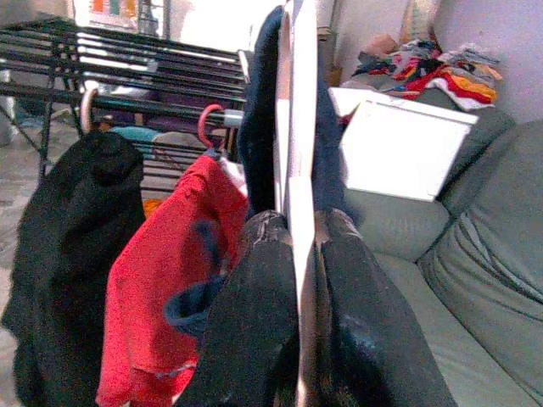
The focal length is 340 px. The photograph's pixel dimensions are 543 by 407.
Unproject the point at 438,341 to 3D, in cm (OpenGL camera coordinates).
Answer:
(33.6, -28.6, -68.8)

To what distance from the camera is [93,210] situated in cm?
41.3

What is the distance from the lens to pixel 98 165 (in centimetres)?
42.9

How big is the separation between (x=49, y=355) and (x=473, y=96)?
1.283 m

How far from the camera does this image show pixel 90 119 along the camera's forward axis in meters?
0.425

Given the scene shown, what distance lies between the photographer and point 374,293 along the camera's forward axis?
0.062m

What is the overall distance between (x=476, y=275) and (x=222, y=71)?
752mm

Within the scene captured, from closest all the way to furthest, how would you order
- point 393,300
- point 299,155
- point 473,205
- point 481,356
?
1. point 393,300
2. point 299,155
3. point 481,356
4. point 473,205

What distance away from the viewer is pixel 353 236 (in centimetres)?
7.7

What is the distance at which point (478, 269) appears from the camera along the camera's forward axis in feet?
2.522

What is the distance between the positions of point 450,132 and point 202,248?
30.84 inches

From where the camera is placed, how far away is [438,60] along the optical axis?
1268mm

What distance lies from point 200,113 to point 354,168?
58.8 centimetres

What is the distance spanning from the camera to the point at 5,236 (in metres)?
1.294

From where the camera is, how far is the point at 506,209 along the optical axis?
0.772m

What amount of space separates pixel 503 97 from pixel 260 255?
136.5 centimetres

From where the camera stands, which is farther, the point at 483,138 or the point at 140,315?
the point at 483,138

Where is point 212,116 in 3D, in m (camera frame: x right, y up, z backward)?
(-0.077, 0.108, -0.445)

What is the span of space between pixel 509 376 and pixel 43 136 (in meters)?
1.151

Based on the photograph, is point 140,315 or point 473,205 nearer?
point 140,315

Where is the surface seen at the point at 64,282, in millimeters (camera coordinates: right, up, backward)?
(-240, -96, -396)

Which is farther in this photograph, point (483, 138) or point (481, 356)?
point (483, 138)

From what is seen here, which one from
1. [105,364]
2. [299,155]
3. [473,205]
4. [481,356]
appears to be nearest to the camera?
[299,155]
